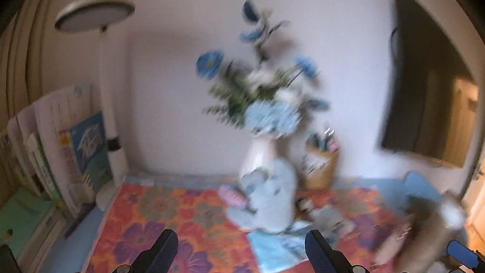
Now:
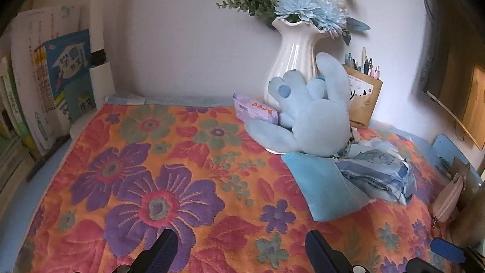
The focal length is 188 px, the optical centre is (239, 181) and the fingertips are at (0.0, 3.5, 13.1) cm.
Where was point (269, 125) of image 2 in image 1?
[241, 210]
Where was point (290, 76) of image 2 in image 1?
[255, 175]
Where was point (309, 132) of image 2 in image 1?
[266, 217]
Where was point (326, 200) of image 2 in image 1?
[271, 262]
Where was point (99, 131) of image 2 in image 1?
[124, 208]
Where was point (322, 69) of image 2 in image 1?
[276, 171]
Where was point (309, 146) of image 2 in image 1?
[266, 226]
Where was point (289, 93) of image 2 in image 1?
[253, 190]
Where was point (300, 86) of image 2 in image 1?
[260, 184]
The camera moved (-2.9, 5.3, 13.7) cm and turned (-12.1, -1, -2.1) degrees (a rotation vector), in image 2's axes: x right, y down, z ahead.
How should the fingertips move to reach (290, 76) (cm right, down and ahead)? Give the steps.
In image 1: (255, 175)
Lens distortion: too large to triangulate
Depth by eye ≈ 21.9 cm
Right of the camera ≈ 6.9 cm
Down from the camera ≈ -14.2 cm
Offset = (right, down, depth) - fingertips = (6.9, -14.2, 21.9) - (0.0, 3.5, 13.1) = (6.9, -17.7, 8.8) cm
Between the fingers? no
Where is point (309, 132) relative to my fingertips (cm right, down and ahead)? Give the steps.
In image 1: (266, 217)
Lens distortion: too large to triangulate
Depth by eye ≈ 19.2 cm
Right of the camera ≈ 7.7 cm
Down from the camera ≈ -5.3 cm
Offset = (right, down, depth) - fingertips = (7.7, -5.3, 19.2) - (0.0, 3.5, 13.1) = (7.7, -8.8, 6.1) cm
Between the fingers? no
